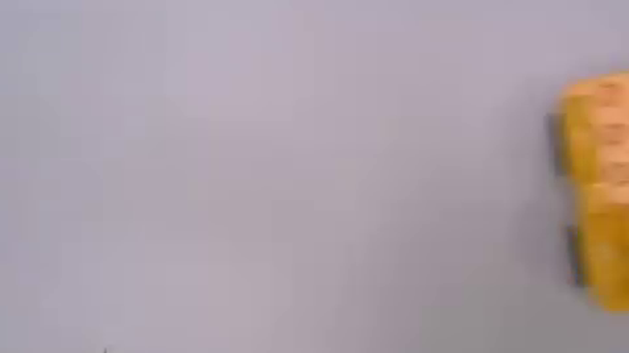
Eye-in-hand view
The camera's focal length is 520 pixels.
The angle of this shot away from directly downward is 24°.
